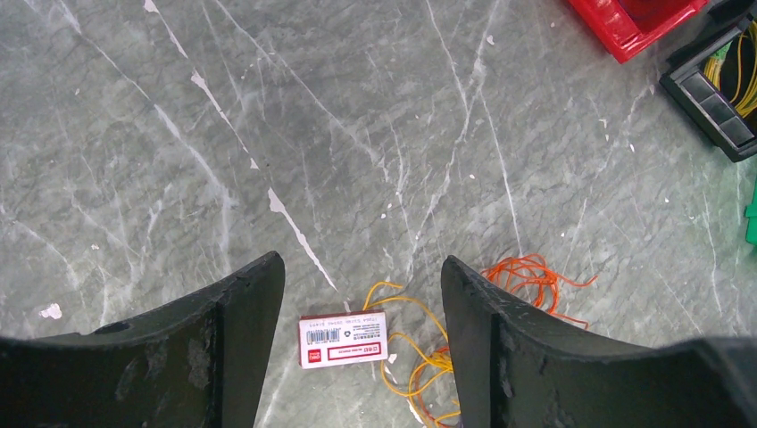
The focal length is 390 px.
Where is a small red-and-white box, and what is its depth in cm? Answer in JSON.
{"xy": [343, 338], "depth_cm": 30.4}
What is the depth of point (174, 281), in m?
0.299
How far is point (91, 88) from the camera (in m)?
0.300
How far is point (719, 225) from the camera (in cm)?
41.7
